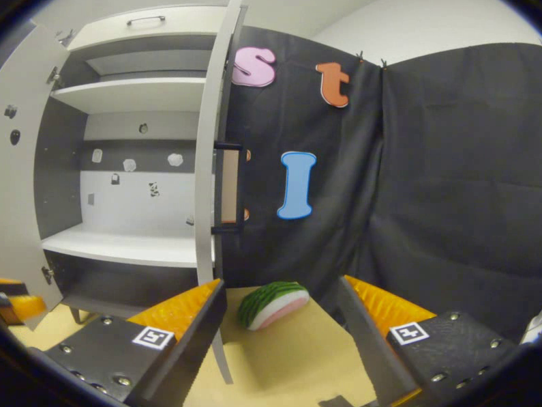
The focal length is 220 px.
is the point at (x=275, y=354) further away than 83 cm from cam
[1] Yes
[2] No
[2] No

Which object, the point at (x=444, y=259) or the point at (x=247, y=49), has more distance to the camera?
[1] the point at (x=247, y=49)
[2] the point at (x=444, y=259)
[1] the point at (x=247, y=49)

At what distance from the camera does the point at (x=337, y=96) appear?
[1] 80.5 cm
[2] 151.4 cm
[1] 80.5 cm

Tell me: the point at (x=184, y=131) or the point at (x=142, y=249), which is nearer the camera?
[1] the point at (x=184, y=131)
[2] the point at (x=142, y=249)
[2] the point at (x=142, y=249)

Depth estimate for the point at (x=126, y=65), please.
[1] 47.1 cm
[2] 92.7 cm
[1] 47.1 cm

